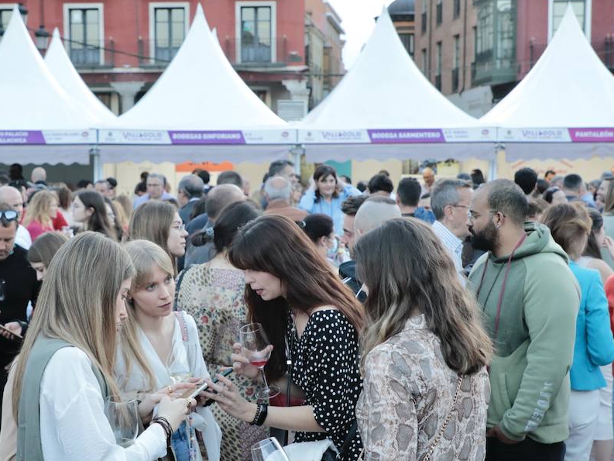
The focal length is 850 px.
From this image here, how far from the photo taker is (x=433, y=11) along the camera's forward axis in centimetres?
4586

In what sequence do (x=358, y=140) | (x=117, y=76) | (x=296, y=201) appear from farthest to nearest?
(x=117, y=76) > (x=358, y=140) > (x=296, y=201)

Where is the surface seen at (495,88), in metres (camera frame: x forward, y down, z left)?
(36.67, -5.86, -7.77)

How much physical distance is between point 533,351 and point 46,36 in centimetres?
1692

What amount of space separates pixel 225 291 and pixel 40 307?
1432 millimetres

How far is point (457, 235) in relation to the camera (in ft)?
20.0

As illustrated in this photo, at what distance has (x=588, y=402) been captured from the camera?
4622mm

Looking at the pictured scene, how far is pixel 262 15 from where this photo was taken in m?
34.6

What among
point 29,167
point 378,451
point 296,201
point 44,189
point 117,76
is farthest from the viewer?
point 117,76

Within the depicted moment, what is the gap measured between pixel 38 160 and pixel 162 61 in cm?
2035

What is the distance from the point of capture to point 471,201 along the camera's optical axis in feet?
13.3

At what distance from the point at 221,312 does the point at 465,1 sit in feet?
127

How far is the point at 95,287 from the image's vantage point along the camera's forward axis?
2653mm

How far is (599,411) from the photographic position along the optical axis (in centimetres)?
534

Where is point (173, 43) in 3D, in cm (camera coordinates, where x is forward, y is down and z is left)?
(3446, -755, 539)

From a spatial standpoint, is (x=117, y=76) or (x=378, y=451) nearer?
(x=378, y=451)

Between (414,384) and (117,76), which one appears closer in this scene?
(414,384)

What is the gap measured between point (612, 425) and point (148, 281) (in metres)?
3.62

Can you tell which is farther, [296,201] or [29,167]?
[29,167]

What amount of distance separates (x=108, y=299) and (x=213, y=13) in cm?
3315

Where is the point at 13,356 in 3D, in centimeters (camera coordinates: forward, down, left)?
(493, 75, 175)

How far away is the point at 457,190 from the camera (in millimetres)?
5990

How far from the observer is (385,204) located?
18.0 feet
